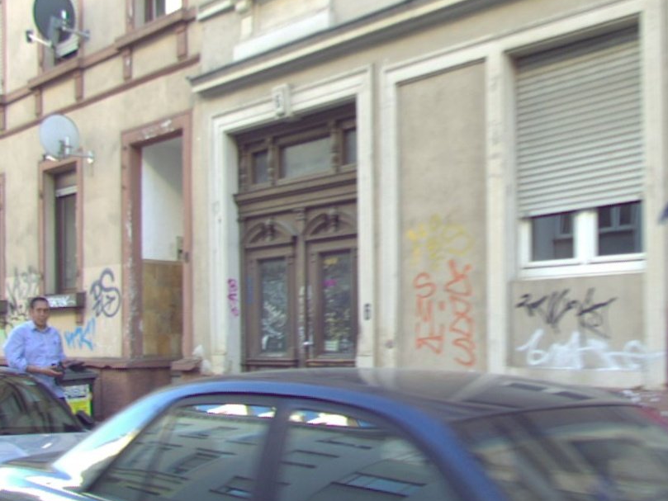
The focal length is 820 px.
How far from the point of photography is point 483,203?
6.86m

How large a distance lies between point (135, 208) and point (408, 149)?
475 centimetres

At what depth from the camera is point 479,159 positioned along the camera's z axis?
691 centimetres

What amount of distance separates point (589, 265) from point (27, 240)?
9372 millimetres

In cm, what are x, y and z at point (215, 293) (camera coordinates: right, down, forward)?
(-130, 47, 939)

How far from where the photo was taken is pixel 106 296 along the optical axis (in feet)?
36.9

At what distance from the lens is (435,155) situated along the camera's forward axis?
23.9 feet

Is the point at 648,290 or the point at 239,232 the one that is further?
the point at 239,232

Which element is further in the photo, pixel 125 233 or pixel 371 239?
pixel 125 233

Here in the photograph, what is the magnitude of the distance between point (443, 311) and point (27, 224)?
8257mm

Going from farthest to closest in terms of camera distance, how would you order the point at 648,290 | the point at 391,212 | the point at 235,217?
the point at 235,217
the point at 391,212
the point at 648,290

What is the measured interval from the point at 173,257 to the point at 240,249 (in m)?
2.12

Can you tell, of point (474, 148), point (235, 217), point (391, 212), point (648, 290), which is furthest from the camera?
point (235, 217)

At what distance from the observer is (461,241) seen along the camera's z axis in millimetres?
6975

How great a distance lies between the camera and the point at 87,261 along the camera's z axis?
11612 millimetres

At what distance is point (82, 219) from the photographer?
11746 mm

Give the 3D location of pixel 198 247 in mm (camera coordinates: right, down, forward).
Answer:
(-1536, -24, 9737)

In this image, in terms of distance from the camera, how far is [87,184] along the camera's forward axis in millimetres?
11799

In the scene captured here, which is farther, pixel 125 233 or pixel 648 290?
pixel 125 233

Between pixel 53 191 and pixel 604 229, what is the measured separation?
29.7ft

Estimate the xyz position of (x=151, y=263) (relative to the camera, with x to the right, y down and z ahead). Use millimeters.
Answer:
(-2348, 188, 11033)

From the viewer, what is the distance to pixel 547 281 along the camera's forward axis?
637cm

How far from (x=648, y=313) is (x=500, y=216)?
1485 mm
